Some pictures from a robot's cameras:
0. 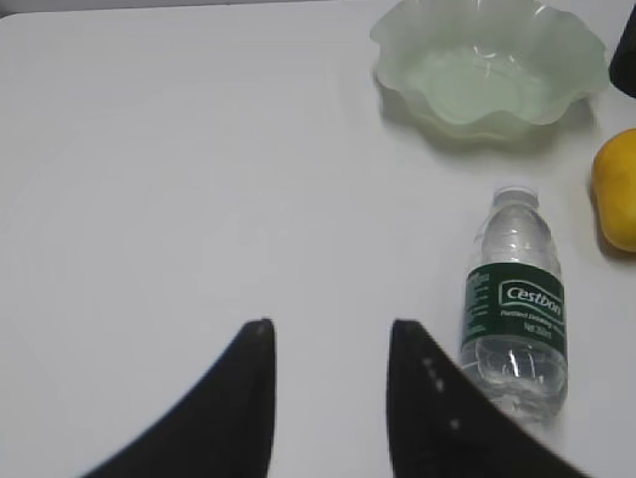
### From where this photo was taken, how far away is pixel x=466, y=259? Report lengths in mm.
Approximately 442 mm.

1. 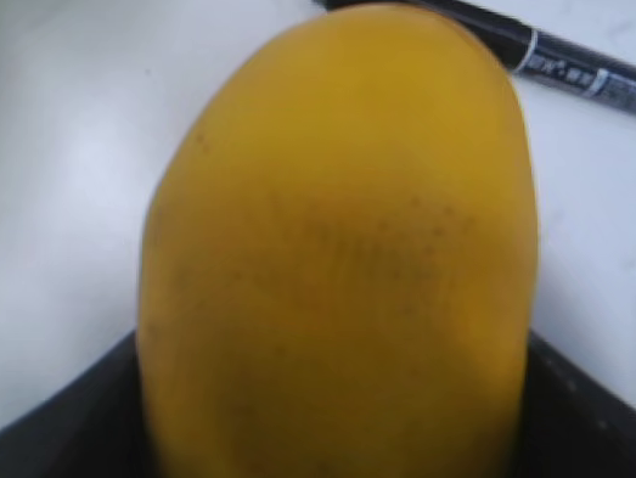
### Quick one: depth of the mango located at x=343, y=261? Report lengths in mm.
Approximately 76 mm.

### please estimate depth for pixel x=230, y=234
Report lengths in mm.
Approximately 77 mm.

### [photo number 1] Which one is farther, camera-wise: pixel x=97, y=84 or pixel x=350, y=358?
Pixel x=97, y=84.

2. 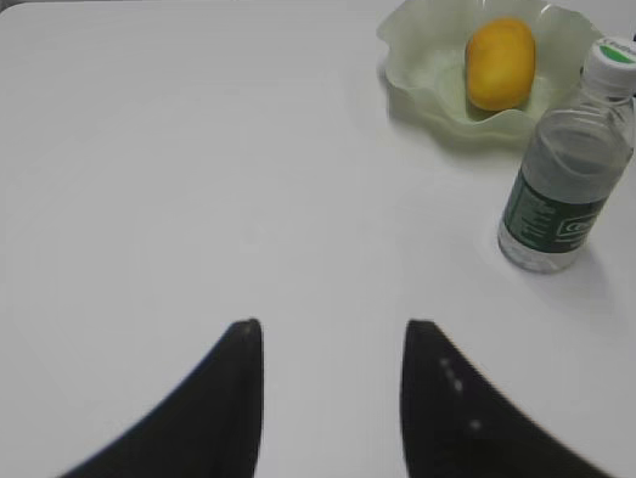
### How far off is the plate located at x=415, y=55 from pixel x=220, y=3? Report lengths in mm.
Approximately 238 mm.

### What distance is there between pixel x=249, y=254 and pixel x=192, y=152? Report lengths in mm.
Approximately 123 mm.

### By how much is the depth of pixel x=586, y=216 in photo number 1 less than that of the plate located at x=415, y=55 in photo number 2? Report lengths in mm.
436 mm.

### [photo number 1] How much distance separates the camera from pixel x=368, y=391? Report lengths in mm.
Approximately 76 mm.

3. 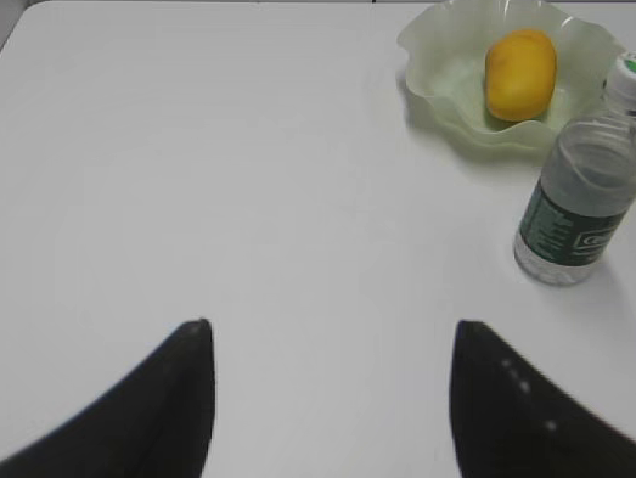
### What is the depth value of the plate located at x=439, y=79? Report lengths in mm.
Approximately 580 mm.

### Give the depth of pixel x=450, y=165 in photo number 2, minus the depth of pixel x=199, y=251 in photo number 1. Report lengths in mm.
424 mm.

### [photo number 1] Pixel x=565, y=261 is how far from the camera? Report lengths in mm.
Approximately 138 mm.

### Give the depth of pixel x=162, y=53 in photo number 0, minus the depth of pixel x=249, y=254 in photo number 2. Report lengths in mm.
171 mm.

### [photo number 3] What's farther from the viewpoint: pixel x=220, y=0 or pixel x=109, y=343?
Pixel x=220, y=0.

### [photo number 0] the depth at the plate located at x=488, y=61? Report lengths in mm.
Approximately 599 mm.

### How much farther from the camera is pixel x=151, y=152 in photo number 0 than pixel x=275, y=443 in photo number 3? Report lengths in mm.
158 mm.

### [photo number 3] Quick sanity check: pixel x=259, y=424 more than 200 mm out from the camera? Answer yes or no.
Yes.

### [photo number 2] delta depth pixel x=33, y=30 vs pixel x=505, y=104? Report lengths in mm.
Approximately 95 mm.

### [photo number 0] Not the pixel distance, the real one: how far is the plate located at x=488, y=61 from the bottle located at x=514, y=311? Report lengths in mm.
Approximately 339 mm.

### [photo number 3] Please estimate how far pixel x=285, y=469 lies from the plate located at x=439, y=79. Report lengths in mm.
Approximately 394 mm.

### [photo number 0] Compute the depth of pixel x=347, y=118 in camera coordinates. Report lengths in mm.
Approximately 544 mm.

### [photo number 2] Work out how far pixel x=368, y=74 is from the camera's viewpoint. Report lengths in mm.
Approximately 580 mm.

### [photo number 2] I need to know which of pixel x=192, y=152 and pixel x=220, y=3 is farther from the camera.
Pixel x=220, y=3.

